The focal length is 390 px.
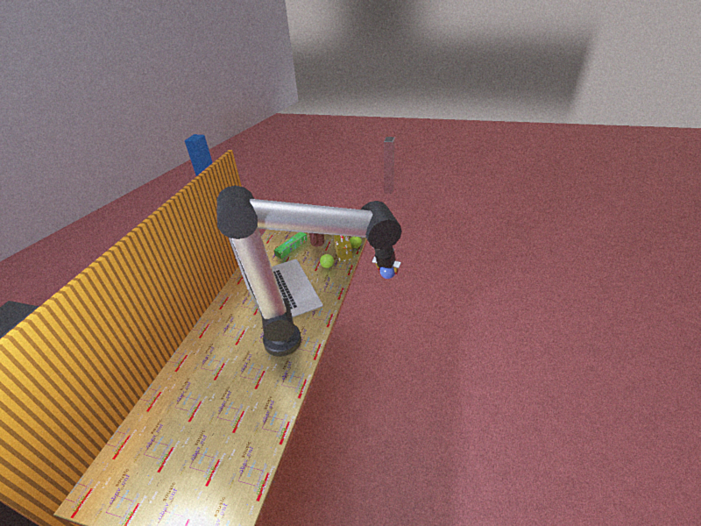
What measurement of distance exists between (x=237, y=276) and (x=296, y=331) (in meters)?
0.49

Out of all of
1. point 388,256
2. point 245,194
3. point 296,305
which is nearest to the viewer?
point 245,194

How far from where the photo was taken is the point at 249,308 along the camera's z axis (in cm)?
159.4

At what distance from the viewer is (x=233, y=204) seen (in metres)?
1.01

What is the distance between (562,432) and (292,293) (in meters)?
1.59

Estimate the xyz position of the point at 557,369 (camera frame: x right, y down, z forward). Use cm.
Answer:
(123.2, 63.3, 230.7)

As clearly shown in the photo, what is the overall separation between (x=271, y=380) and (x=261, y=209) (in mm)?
604

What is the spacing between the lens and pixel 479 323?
261.8 cm

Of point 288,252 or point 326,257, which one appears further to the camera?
point 288,252

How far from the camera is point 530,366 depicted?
7.648ft

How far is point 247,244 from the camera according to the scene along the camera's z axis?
43.51 inches

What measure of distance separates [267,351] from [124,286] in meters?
0.55

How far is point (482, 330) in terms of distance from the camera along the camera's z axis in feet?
8.41

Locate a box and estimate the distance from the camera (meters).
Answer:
(290, 245), 1.857 meters

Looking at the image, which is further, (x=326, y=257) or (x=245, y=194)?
(x=326, y=257)

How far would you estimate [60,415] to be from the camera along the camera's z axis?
1188 millimetres

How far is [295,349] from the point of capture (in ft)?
4.61

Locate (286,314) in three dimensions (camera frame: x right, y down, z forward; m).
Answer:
(-0.218, 0.176, 1.334)
